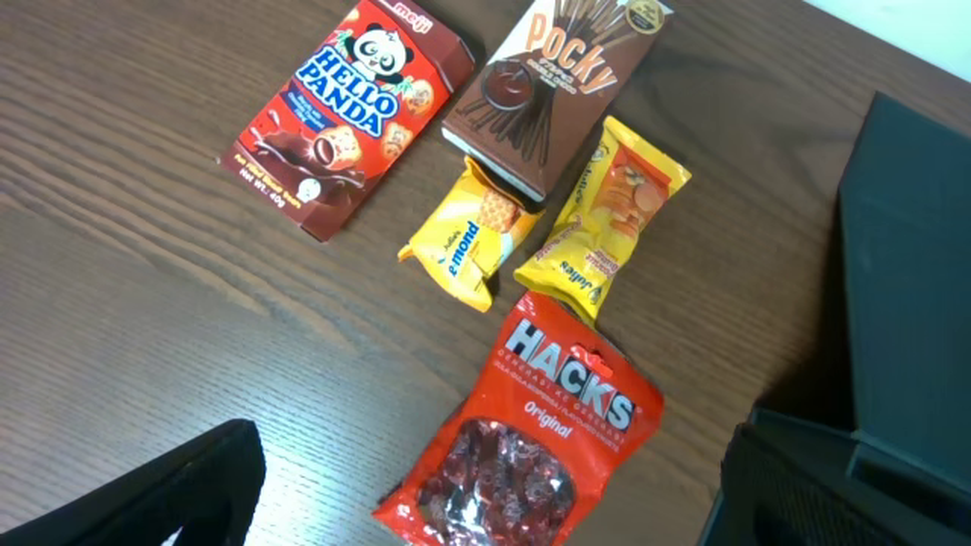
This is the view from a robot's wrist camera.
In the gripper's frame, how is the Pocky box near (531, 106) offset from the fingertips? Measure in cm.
2.6 cm right; 3.2 cm up; 24.0 cm forward.
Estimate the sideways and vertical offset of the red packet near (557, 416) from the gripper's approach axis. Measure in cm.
3.9 cm right; 12.4 cm down.
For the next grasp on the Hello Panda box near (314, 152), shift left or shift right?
Left.
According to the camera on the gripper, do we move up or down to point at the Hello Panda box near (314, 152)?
Up.
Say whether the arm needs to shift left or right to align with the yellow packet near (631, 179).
Right.
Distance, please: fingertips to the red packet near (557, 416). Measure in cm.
19.5 cm.
